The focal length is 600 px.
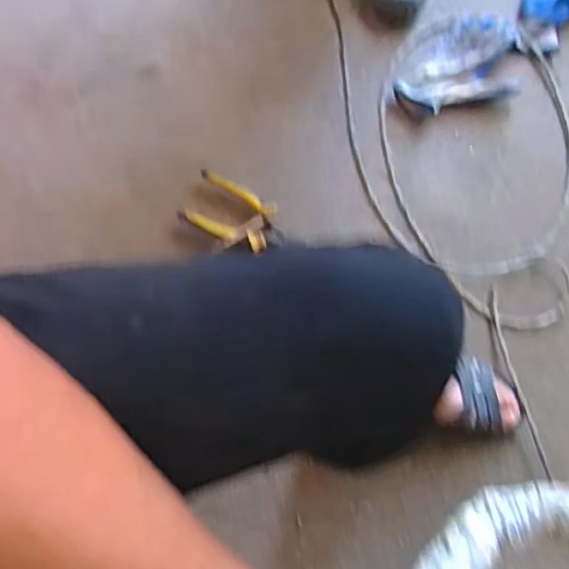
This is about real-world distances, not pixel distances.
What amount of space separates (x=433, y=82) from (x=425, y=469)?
0.549m

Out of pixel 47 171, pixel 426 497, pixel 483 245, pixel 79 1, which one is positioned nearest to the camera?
pixel 426 497

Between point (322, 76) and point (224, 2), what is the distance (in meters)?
0.301

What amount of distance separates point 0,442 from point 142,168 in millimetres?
713

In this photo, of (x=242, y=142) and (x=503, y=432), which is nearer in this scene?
(x=503, y=432)

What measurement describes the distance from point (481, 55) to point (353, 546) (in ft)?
2.293

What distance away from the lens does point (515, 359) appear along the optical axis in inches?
30.67

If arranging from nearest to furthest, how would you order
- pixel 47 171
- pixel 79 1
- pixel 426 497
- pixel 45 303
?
pixel 45 303 → pixel 426 497 → pixel 47 171 → pixel 79 1

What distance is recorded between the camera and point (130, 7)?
3.503ft

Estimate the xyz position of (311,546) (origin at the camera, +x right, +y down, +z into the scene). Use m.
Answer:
(0.031, 0.306, 0.718)

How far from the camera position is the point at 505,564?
2.373 feet

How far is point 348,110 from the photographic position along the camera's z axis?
35.28 inches

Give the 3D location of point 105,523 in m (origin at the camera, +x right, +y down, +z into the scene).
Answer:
(-0.074, 0.099, 0.252)

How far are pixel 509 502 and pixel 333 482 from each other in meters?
0.274

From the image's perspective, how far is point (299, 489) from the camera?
29.14 inches

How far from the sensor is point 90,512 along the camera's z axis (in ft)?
0.811

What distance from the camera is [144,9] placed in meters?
1.069

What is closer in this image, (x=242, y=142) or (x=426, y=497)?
(x=426, y=497)

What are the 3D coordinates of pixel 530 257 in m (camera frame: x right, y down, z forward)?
(0.327, -0.036, 0.803)

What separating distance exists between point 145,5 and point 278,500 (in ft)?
2.849

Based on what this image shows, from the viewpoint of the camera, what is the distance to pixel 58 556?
9.83 inches

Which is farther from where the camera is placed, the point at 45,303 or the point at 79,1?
the point at 79,1

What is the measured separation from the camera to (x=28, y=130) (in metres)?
0.875
